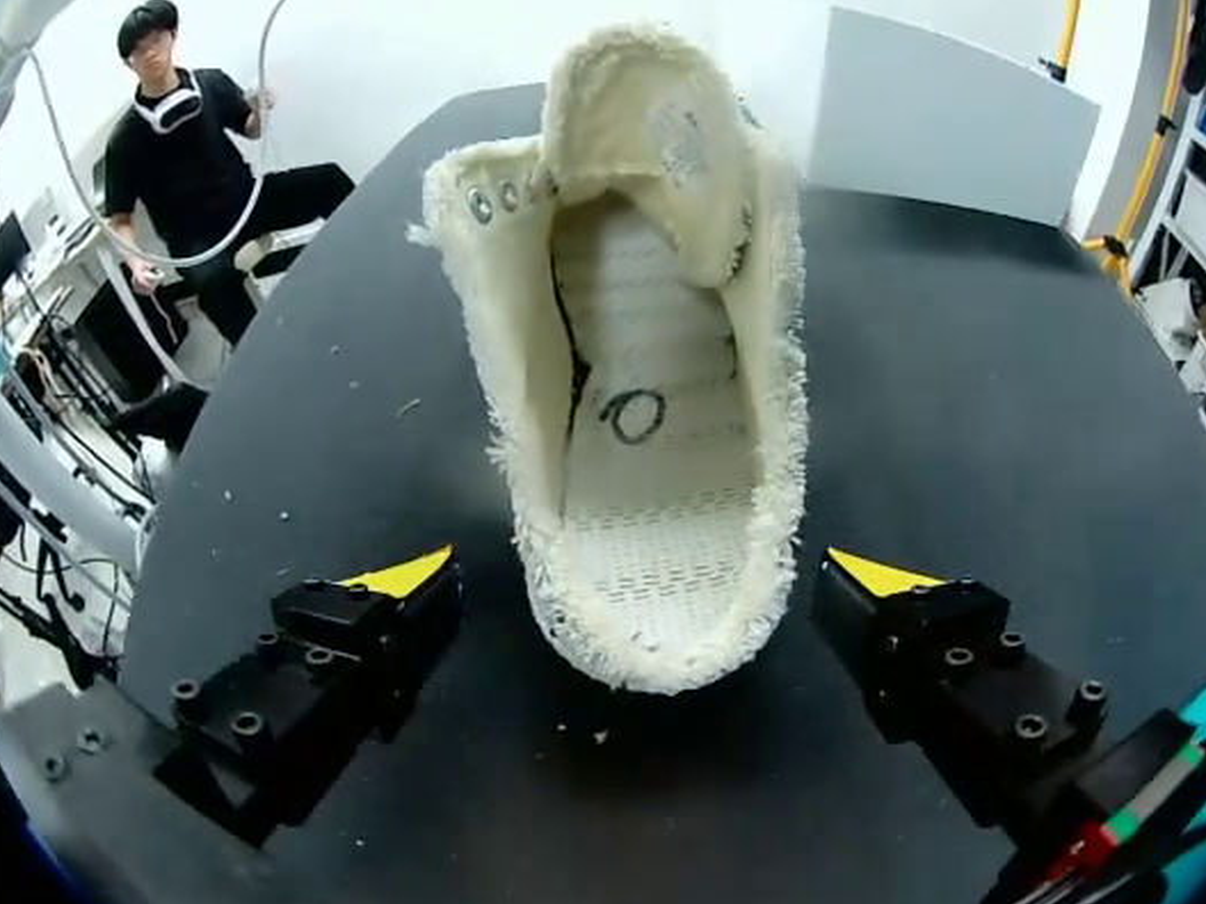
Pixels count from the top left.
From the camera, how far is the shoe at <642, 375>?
18.4 cm
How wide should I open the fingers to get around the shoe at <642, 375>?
8.0 cm
